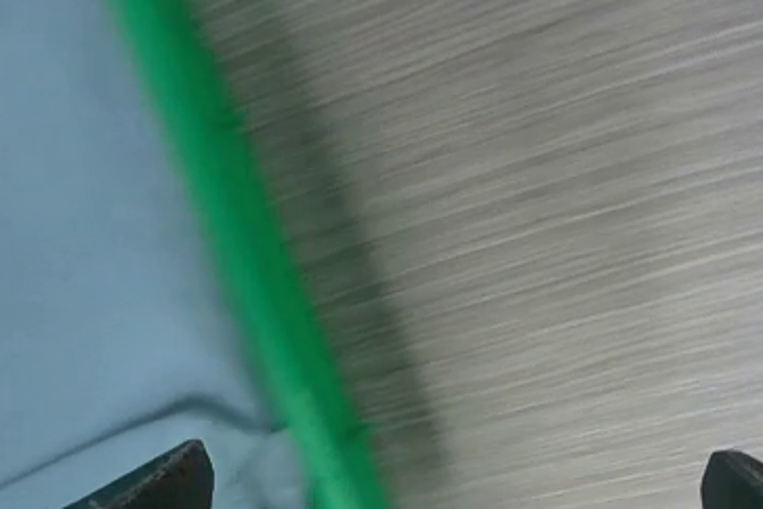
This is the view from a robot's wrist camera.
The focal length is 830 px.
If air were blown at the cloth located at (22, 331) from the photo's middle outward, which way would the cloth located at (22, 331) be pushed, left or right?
Left.

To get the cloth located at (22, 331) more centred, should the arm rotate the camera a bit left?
Yes.

